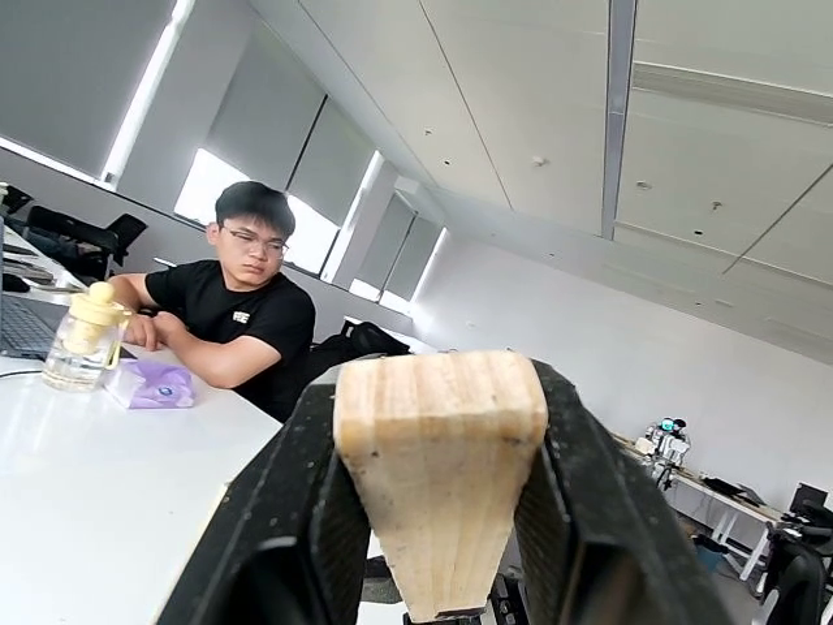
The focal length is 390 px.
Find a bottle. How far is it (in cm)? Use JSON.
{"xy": [86, 339], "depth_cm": 65.3}
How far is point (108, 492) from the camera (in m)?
0.49
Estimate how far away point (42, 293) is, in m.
0.97
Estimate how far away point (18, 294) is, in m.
0.89
